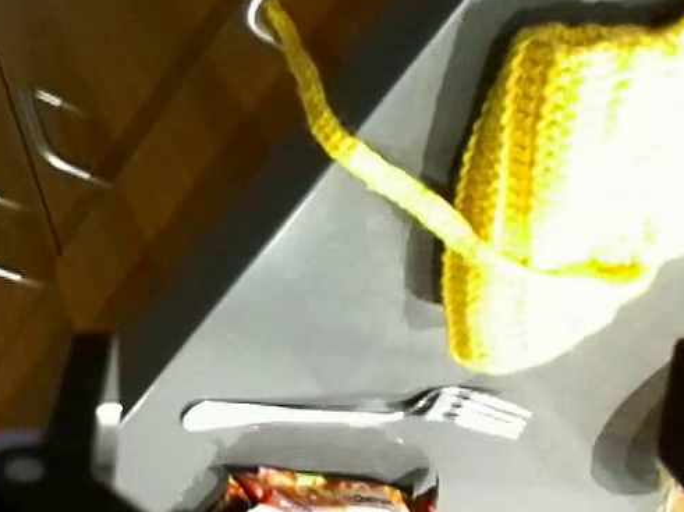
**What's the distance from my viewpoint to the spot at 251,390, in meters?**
0.526 meters

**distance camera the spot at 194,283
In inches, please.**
19.5 inches

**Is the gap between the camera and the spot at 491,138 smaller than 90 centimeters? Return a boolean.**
true

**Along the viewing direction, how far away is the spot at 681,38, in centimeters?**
44.0 centimeters

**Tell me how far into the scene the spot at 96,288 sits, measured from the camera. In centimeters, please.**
59.8 centimeters

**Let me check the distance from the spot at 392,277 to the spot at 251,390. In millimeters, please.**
93 millimeters

